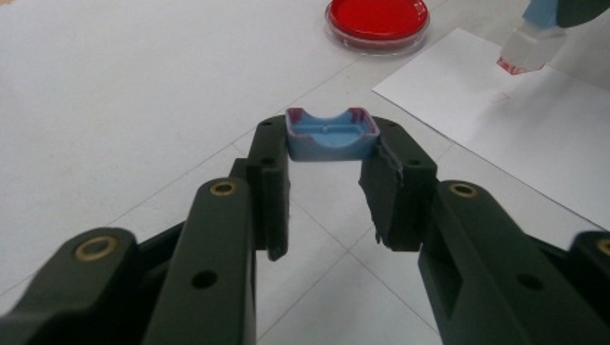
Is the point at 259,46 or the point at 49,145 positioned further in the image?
the point at 259,46

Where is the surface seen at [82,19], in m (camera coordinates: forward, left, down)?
(0.274, 0.197, -0.136)

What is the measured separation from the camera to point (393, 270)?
0.140 metres

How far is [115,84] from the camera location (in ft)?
0.724

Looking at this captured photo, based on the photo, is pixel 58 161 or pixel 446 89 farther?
pixel 446 89

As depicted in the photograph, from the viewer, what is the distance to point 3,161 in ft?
0.596

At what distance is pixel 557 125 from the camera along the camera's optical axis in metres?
0.186

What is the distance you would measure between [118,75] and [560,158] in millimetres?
290

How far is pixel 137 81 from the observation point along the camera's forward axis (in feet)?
0.729

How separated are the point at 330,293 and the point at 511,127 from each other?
0.148 meters

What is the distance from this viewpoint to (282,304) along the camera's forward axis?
0.133 meters

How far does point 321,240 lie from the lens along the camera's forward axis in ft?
0.488

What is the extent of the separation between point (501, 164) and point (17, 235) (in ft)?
0.833

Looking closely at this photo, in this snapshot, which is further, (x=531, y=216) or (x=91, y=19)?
(x=91, y=19)

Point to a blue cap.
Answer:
[331,134]

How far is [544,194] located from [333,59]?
0.514ft

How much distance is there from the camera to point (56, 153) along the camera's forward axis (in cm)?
18.5

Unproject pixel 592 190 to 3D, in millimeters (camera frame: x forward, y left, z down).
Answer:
(160, -148, 9)
